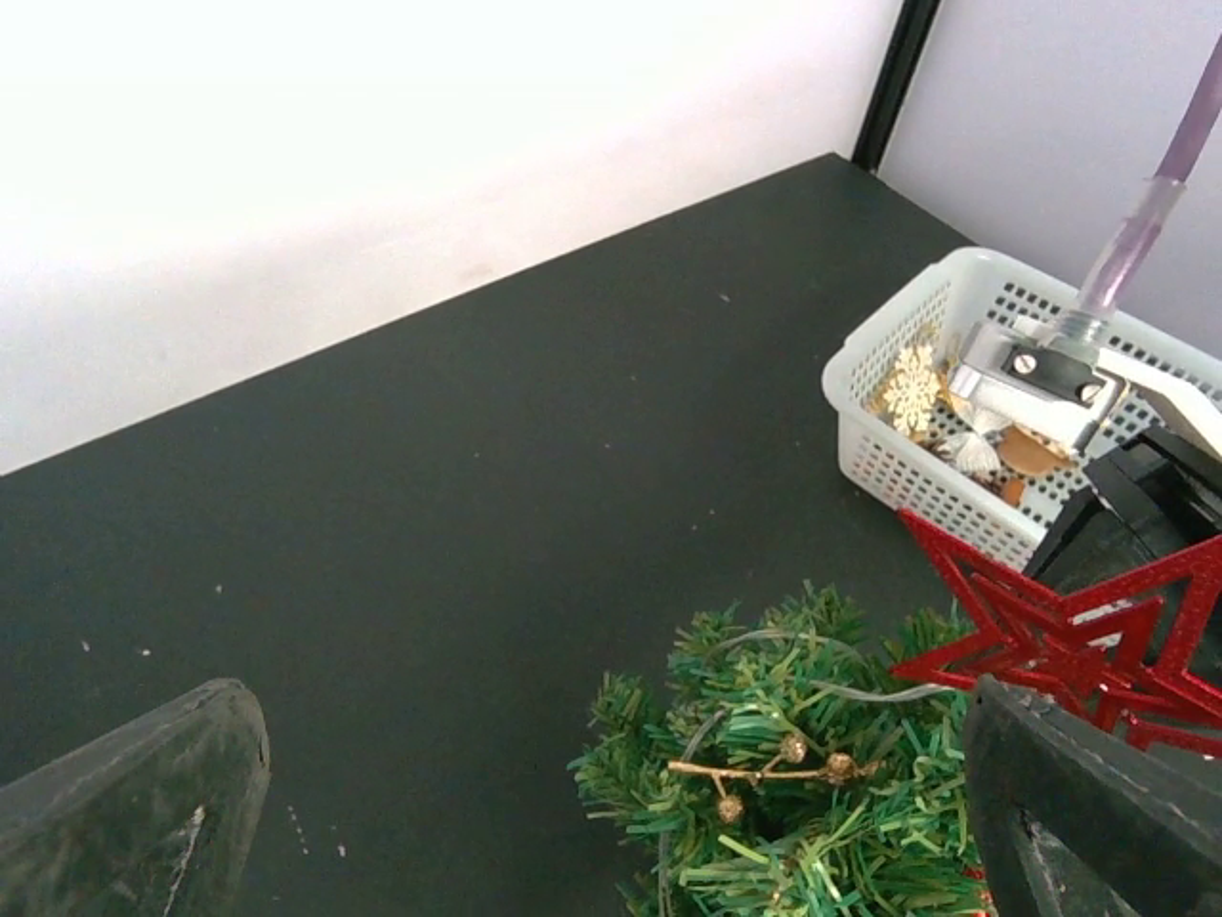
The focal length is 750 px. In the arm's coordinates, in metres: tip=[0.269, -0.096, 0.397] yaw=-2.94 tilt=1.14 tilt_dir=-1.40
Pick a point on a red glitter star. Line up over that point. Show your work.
Red glitter star: pixel (1033, 640)
Spot straight below the gripper: below the picture
Error right in the picture ~ 0.091 m
Error up in the picture ~ 0.037 m
Picture right, in the arm's axes = (cos(yaw), sin(yaw)) = (cos(-2.94), sin(-2.94)) = (-0.980, -0.200)
Picture up, in the arm's axes = (-sin(yaw), cos(yaw)) = (0.200, -0.980)
Move = error right * picture right + error up * picture up = 0.091 * (-0.980, -0.200) + 0.037 * (0.200, -0.980) = (-0.082, -0.054) m
New position = tip + move = (0.269, -0.096) + (-0.082, -0.054) = (0.187, -0.150) m
Length of the move = sqrt((-0.082)**2 + (-0.054)**2) = 0.098 m
Lined up to begin with (within 0.02 m)? 0.098 >= 0.02, so no
